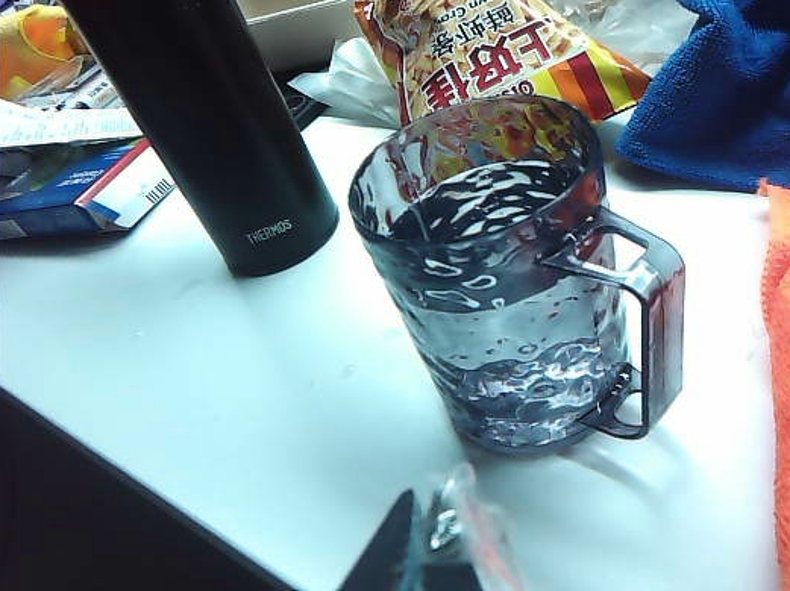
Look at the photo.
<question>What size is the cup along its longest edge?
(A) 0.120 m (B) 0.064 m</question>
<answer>A</answer>
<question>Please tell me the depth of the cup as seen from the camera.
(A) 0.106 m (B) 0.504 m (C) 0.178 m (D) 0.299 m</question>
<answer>C</answer>
